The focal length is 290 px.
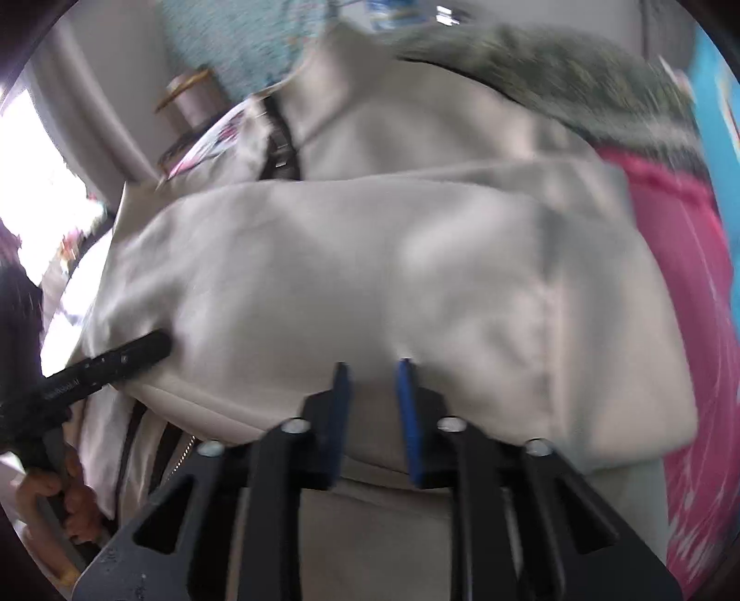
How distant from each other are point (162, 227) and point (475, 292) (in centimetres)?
25.8

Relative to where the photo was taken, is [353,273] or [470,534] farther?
[353,273]

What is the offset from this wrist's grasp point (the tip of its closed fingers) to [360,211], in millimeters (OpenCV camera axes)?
(-11, -84, 15)

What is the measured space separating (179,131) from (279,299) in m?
1.934

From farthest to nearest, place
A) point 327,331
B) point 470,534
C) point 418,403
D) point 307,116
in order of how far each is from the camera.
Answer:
point 307,116 → point 327,331 → point 418,403 → point 470,534

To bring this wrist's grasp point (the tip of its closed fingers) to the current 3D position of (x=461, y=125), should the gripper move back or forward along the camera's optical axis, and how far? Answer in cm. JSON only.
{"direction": "forward", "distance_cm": 3.1}

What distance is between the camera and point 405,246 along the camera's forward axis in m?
0.131

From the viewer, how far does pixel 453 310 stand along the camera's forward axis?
0.378 ft

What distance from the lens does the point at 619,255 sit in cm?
9.6

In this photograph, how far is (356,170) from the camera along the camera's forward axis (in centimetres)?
17.3

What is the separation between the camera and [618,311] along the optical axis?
0.281 feet

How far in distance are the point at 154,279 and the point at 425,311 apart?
8.07 inches

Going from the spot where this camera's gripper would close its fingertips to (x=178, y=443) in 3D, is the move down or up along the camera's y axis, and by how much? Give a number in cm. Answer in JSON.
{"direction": "down", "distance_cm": 4.8}

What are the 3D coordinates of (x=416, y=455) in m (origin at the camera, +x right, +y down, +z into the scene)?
(0.010, 0.041, 0.070)

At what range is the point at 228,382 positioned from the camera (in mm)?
125

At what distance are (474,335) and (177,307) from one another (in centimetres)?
18.3

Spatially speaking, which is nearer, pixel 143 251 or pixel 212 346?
pixel 212 346

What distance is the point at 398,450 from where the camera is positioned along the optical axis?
0.330 ft

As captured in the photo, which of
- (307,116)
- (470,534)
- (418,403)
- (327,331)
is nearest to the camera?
(470,534)

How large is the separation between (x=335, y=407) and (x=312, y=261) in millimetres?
80

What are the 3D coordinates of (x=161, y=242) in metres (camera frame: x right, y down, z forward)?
(-0.190, -0.053, 0.192)

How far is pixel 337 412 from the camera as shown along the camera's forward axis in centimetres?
8.7

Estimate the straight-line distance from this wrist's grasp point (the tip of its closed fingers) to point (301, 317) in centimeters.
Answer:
4.8

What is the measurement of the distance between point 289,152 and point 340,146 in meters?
0.041

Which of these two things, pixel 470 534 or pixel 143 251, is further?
pixel 143 251

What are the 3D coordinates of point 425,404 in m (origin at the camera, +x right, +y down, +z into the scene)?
(0.015, 0.033, 0.089)

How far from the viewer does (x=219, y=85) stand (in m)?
1.260
